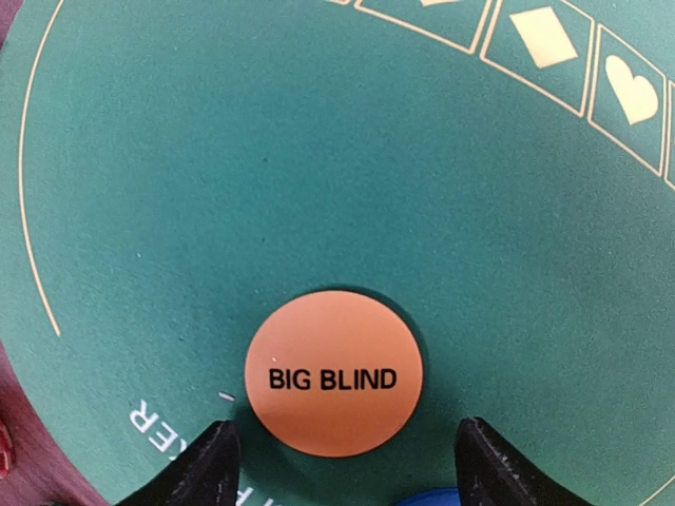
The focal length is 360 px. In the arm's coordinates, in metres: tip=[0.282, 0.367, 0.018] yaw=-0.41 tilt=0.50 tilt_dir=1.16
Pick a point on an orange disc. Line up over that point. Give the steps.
Orange disc: at (335, 373)
Spot straight below the gripper: (348, 441)
Gap right in the picture: about -0.003 m
Gap up in the picture: about 0.020 m
Picture right, in the arm's axes = (cos(yaw), sin(yaw)) = (cos(-0.41), sin(-0.41)) = (0.917, -0.399)
Picture up, in the arm's axes = (-sin(yaw), cos(yaw)) = (0.399, 0.917)
Move = gap right * picture right + gap up * picture up = -0.003 * (0.917, -0.399) + 0.020 * (0.399, 0.917) = (0.005, 0.020) m
New position = tip + move = (0.282, 0.367) + (0.005, 0.020) = (0.287, 0.387) m
Length of the move = sqrt(0.005^2 + 0.020^2) = 0.021 m
Lined up to begin with (within 0.02 m)? 0.021 >= 0.02, so no
